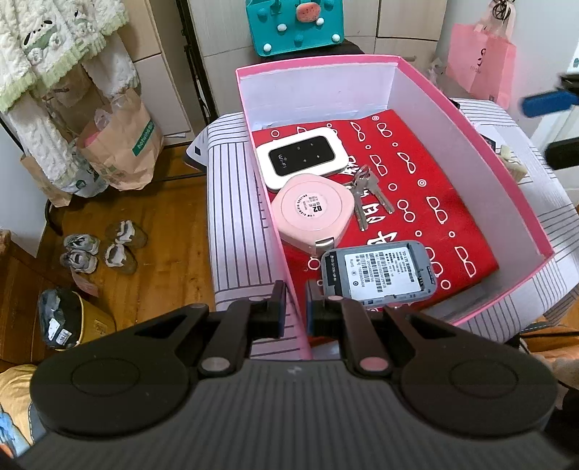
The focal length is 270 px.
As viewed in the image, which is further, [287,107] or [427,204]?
[287,107]

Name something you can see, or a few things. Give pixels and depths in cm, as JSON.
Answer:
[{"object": "pink box", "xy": [427, 98], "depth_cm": 25.7}]

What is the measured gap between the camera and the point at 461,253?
223 millimetres

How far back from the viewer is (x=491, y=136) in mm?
366

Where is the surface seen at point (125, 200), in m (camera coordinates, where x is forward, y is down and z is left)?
(1.170, -0.120, 0.845)

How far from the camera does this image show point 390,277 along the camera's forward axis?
0.716ft

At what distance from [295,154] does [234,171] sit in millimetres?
79

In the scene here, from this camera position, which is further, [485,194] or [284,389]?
[485,194]

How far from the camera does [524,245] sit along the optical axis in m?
0.169

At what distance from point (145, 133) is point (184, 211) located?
0.378 meters

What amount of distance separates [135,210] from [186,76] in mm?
685

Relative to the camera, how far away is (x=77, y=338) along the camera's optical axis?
1.943 ft

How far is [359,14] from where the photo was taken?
0.799 meters

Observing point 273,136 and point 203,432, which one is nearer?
point 203,432

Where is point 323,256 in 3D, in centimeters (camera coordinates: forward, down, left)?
(23.9, 2.9, -2.7)

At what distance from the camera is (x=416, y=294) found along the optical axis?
0.668 feet

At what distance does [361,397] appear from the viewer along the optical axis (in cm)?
4.7

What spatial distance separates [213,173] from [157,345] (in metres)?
0.285
